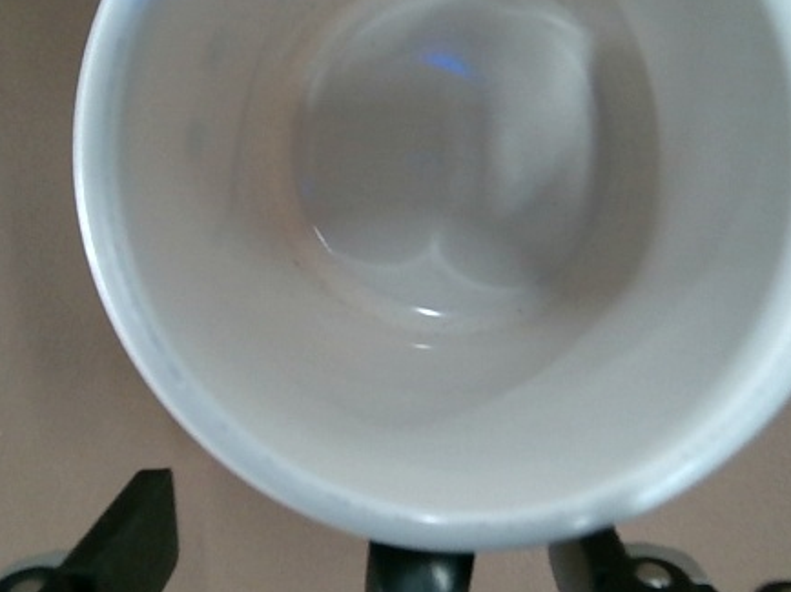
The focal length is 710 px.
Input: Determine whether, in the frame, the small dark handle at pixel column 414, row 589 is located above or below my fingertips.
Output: Below.
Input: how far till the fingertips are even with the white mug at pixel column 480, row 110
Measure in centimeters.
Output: ~0.7 centimeters.
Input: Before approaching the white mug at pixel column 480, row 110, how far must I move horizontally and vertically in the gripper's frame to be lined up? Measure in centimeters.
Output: 2.7 centimeters right / 8.6 centimeters up.
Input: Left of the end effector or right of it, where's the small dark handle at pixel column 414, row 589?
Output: Right.
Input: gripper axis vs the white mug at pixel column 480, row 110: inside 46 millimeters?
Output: No.
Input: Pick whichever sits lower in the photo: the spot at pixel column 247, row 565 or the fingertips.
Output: The spot at pixel column 247, row 565.
